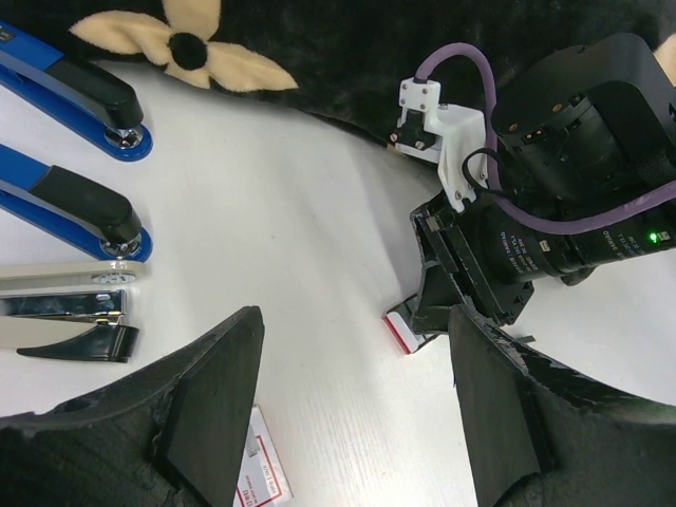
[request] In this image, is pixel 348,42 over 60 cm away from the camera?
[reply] No
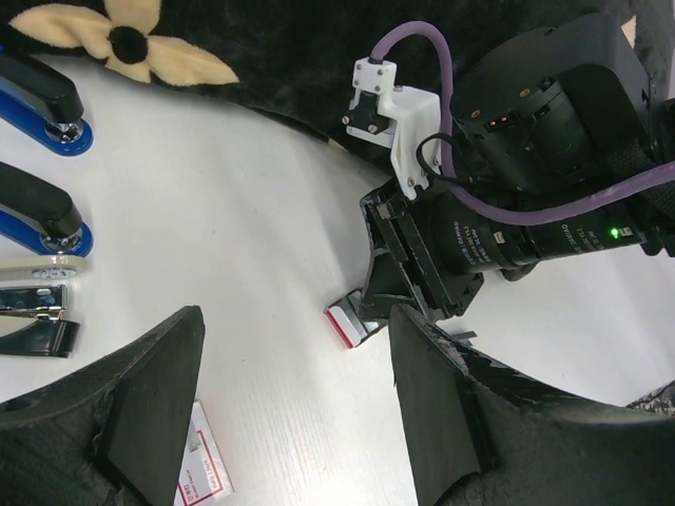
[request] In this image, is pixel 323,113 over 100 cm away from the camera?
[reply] No
